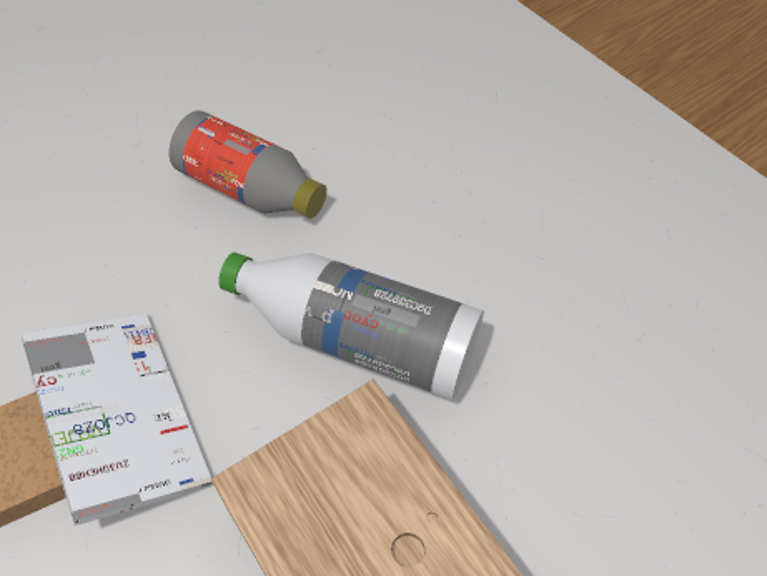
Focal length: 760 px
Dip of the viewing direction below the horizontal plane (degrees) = 57
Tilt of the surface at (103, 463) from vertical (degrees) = 67
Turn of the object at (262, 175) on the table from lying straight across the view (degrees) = 31
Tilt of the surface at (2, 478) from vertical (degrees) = 90
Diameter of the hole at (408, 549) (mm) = 19
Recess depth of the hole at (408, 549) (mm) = 7
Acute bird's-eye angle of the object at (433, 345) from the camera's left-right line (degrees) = 22
